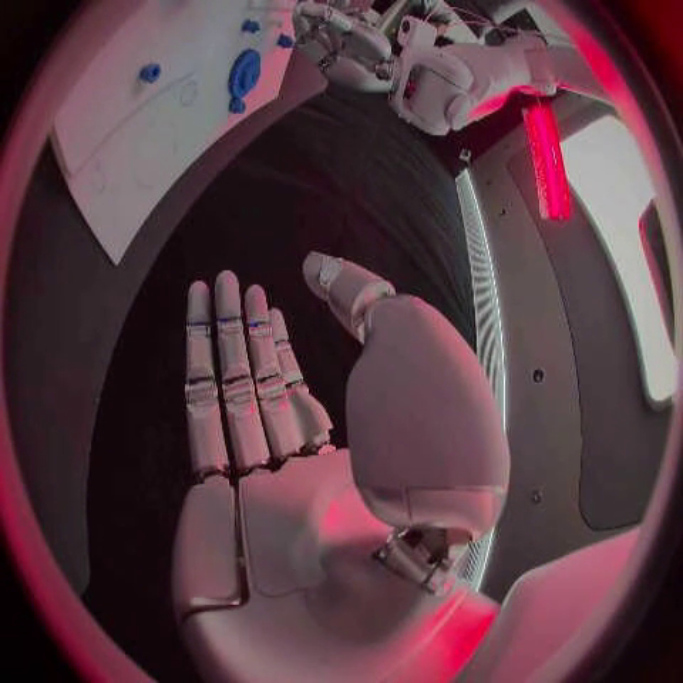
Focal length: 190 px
Q: Which one is farther, camera-wise: point [189, 205] or point [491, 221]?
A: point [491, 221]
Q: What depth does the camera see point [451, 150] at?
A: 195.0 cm
Q: Nearer to camera: point [216, 168], or point [202, 154]?
A: point [202, 154]
Q: Compute the depth of point [225, 145] in camera coordinates.
A: 22.6 cm
